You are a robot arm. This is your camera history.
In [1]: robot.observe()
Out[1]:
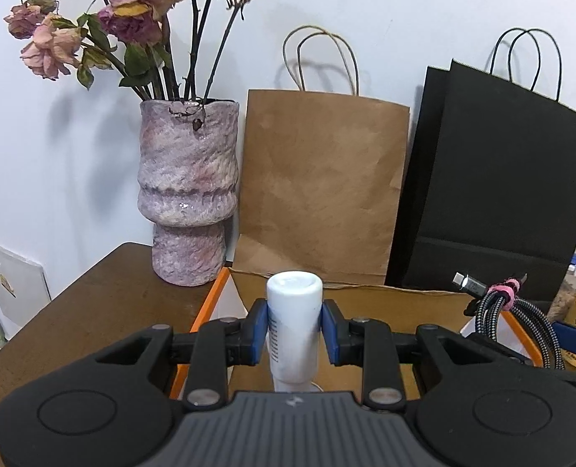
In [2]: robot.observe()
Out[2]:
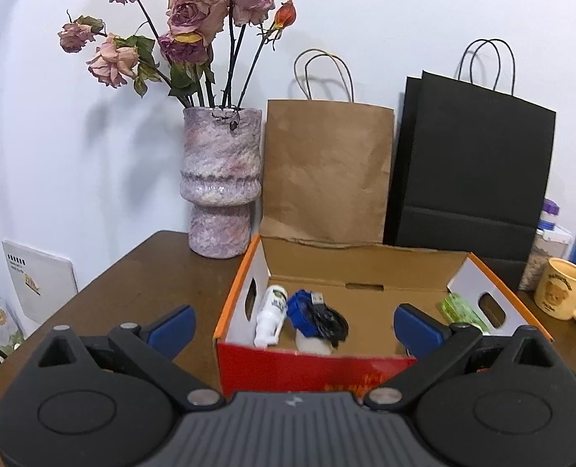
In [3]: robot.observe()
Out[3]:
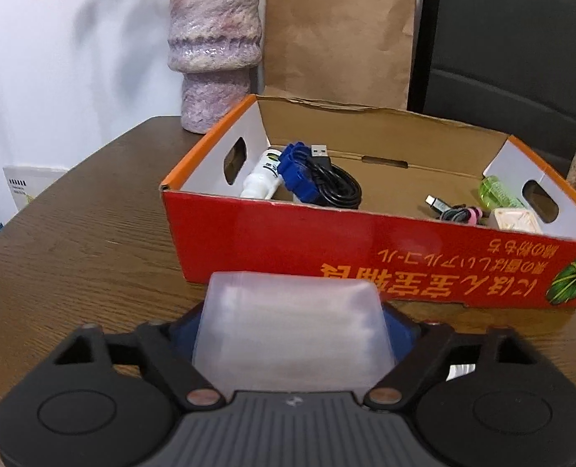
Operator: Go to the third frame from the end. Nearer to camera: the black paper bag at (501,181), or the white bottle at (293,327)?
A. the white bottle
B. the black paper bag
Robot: A
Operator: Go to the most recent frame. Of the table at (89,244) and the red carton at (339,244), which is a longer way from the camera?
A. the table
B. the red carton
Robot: A
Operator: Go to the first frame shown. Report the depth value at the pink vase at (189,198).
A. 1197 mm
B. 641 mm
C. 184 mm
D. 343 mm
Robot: D
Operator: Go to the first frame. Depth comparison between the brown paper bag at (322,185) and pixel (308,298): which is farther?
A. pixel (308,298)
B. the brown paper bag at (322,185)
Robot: B
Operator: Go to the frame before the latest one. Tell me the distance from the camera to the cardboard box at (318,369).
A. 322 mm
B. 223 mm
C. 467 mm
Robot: B
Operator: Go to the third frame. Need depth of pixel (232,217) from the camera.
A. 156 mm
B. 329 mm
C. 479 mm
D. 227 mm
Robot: A
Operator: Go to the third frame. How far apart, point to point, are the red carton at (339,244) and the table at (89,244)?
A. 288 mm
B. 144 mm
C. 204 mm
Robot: C
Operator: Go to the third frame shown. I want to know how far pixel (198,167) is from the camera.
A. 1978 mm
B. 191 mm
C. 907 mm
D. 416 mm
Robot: B
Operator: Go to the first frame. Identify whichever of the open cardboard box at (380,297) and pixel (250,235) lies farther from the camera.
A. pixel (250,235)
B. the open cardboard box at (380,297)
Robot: A
